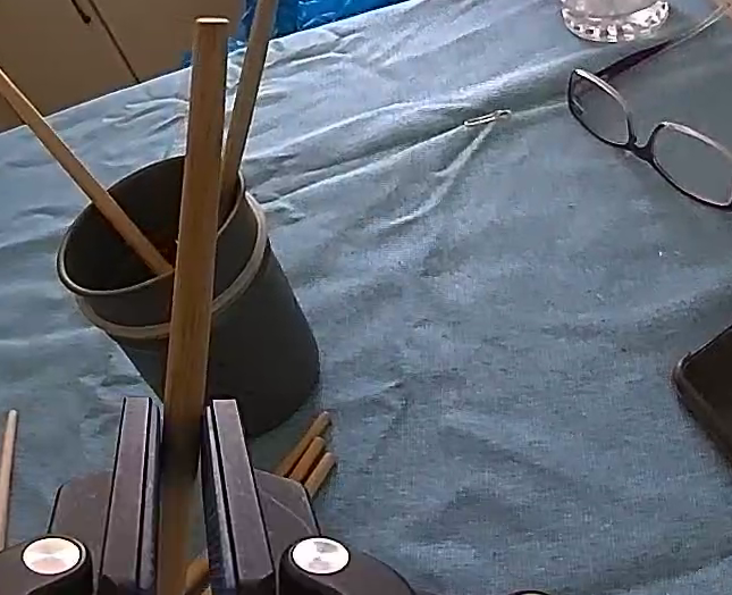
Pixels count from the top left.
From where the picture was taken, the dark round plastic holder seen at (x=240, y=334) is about 26 centimeters away.
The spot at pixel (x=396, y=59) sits 49 centimeters from the camera.
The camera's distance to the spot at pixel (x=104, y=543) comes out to 8 centimeters.
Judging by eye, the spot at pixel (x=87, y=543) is 8 centimeters from the camera.
